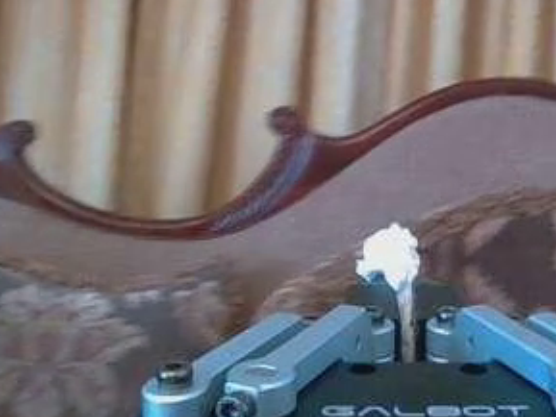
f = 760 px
Question: Depth check: which is nearer the camera, the spot at pixel (227, 250) or the spot at pixel (318, 110)? Answer in a sentence.
Answer: Of the spot at pixel (227, 250) and the spot at pixel (318, 110), the shallower in depth is the spot at pixel (227, 250).

Question: Which lies at the greater depth: the spot at pixel (85, 141) or the spot at pixel (0, 392)? Answer in a sentence.
Answer: Between the spot at pixel (0, 392) and the spot at pixel (85, 141), the one that lies farther from the camera is the spot at pixel (85, 141).

Question: is the camera less than 10 feet away from the spot at pixel (304, 89)
(yes/no)
Answer: Yes.

Question: dist the spot at pixel (304, 89) to the spot at pixel (62, 314)? Answer in a sentence.
Answer: From the spot at pixel (304, 89) to the spot at pixel (62, 314) it is 3.1 feet.

